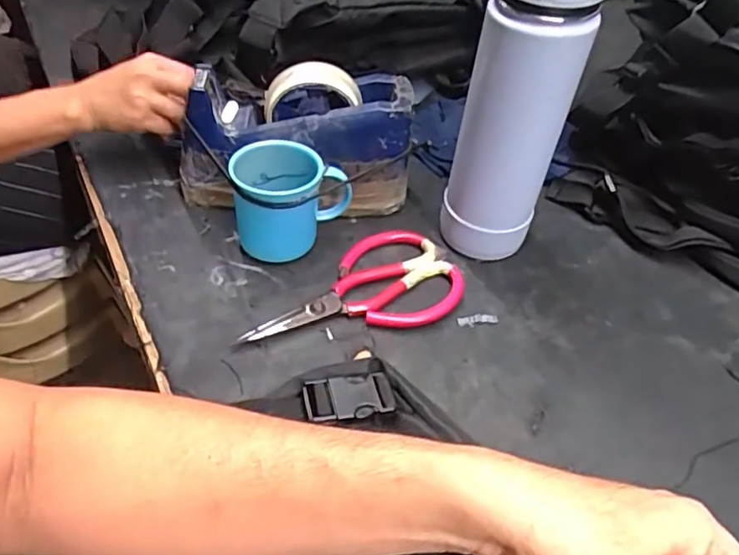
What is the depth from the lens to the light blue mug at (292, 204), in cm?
53.1
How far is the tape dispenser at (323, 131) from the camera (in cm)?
54.7
